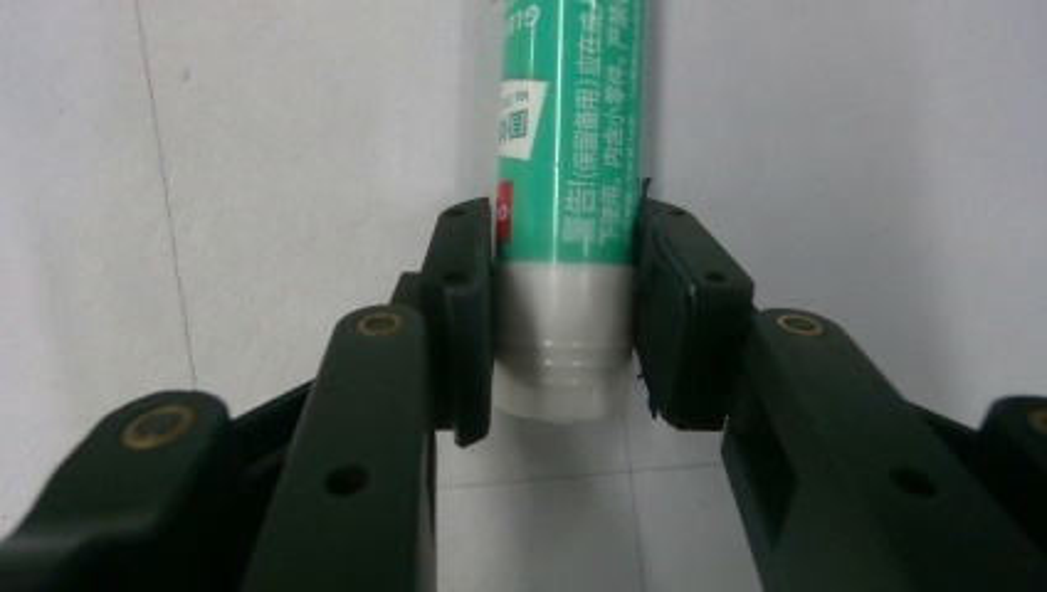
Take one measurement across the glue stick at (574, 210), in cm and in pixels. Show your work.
True size ≈ 2.3 cm
Edges: (496, 208), (635, 213)
Size in the image = √((635 - 496)² + (213 - 208)²) = 139 px
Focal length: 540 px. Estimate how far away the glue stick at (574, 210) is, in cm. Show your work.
Depth = focal length · true size / size in the image = 540 · 2.3 / 139 = 8.9 cm
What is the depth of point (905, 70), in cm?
10.4
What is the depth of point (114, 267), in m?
0.120
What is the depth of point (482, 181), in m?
0.112
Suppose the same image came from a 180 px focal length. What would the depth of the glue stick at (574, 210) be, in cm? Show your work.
Depth = focal length · true size / size in the image = 180 · 2.3 / 139 = 3.0 cm
